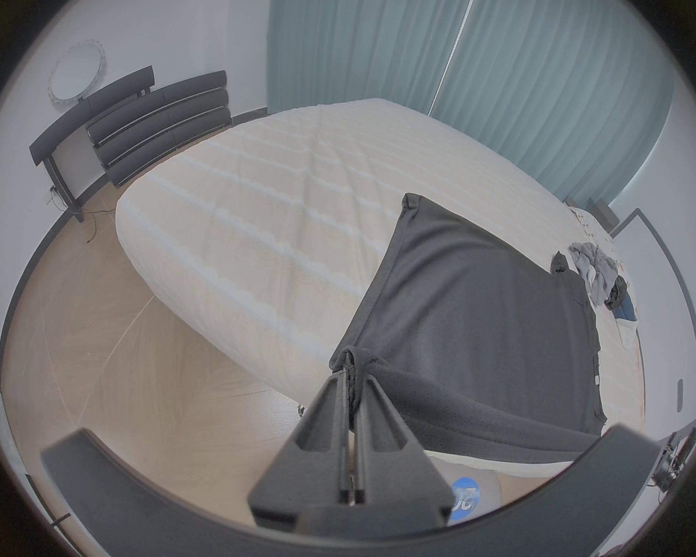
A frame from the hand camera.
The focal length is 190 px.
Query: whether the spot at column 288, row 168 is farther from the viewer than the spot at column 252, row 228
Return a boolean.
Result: true
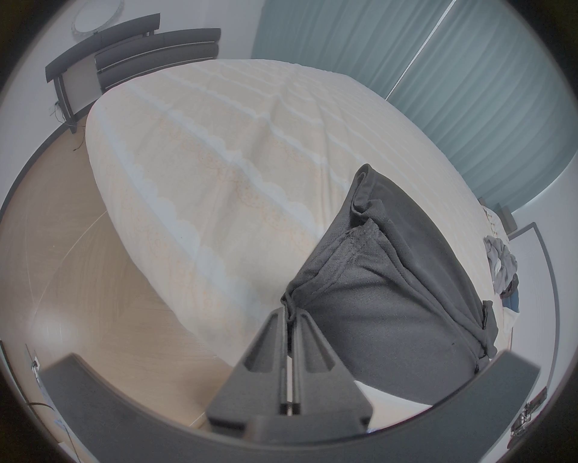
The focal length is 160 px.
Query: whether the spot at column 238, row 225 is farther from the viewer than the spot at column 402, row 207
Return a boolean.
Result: false
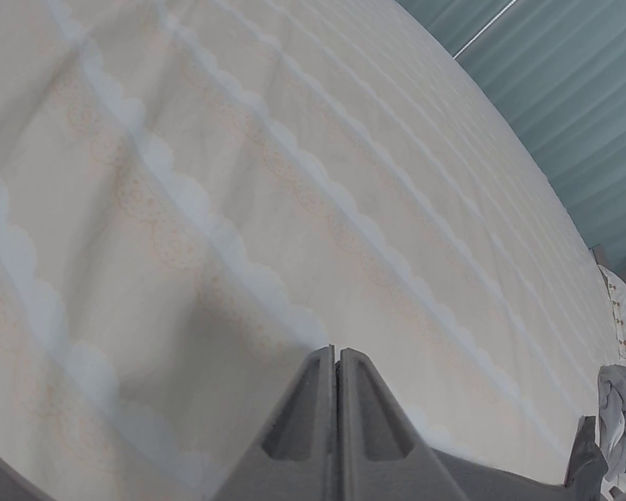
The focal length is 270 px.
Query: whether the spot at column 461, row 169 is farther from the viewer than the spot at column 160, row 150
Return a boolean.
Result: true
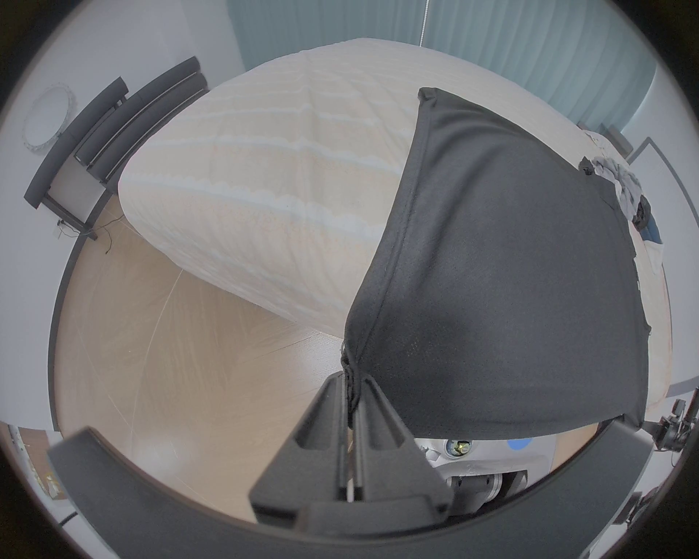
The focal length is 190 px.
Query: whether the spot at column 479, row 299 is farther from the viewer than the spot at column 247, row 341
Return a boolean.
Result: false
